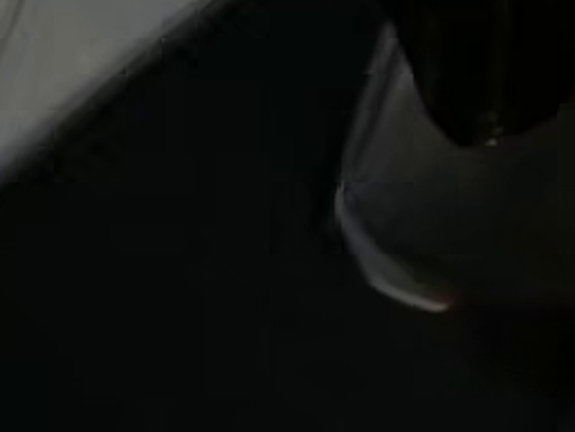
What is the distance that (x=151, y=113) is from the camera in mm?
599

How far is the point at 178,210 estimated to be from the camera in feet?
1.931

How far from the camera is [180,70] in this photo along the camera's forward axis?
23.87 inches

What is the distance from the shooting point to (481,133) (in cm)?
10.4

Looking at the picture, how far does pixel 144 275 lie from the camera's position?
58.1cm

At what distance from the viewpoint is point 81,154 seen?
591 millimetres
